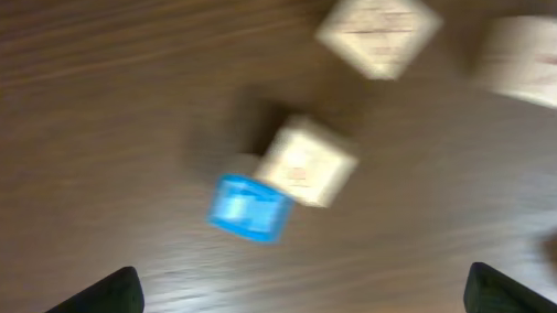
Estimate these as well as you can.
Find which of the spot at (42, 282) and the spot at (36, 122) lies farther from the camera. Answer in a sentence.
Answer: Out of the spot at (42, 282) and the spot at (36, 122), the one further from the camera is the spot at (42, 282).
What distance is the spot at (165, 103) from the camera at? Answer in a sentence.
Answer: In camera coordinates, the spot at (165, 103) has a depth of 200 millimetres.
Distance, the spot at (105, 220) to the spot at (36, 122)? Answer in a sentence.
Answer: A straight line from the spot at (105, 220) to the spot at (36, 122) would be 69 millimetres long.
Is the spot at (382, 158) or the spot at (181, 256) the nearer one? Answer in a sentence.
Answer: From the camera's viewpoint, the closer of the spot at (382, 158) and the spot at (181, 256) is the spot at (382, 158).
